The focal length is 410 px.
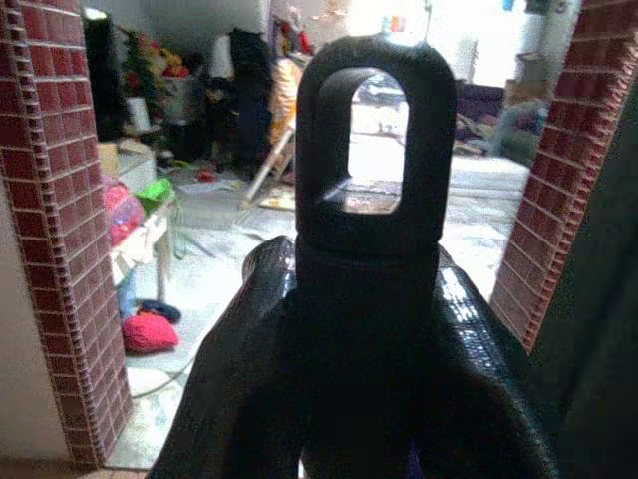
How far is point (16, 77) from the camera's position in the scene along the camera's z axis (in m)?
0.568

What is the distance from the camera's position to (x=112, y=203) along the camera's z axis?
1.026 m

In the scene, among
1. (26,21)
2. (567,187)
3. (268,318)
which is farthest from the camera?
(567,187)

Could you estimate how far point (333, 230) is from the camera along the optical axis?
0.060 metres

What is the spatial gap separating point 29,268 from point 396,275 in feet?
2.615

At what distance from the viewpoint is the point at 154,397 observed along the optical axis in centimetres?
108.7

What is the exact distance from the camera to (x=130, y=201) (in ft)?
3.606

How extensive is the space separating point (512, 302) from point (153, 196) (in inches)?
39.73

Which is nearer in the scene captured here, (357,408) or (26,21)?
(357,408)

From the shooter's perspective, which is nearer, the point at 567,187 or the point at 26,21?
the point at 26,21

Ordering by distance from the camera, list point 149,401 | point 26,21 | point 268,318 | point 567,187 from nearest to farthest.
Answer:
point 268,318
point 26,21
point 567,187
point 149,401

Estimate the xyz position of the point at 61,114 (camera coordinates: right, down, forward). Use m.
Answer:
(-0.420, -0.196, 0.662)

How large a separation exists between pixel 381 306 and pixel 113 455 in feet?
3.653

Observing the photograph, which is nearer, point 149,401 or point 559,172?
point 559,172

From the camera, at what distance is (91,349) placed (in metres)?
0.820

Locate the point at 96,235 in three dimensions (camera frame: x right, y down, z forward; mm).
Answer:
(-445, 1, 809)

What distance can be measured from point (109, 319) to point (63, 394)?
0.161 metres

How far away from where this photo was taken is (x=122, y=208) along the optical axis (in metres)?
1.052

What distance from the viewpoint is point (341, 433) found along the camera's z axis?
0.070 metres

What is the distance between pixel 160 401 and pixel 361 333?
118.0 cm

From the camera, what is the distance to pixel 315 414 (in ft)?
0.227

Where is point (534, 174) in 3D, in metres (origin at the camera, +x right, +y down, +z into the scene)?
(0.416, -0.117, 0.787)

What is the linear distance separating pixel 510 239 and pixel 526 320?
0.174 metres
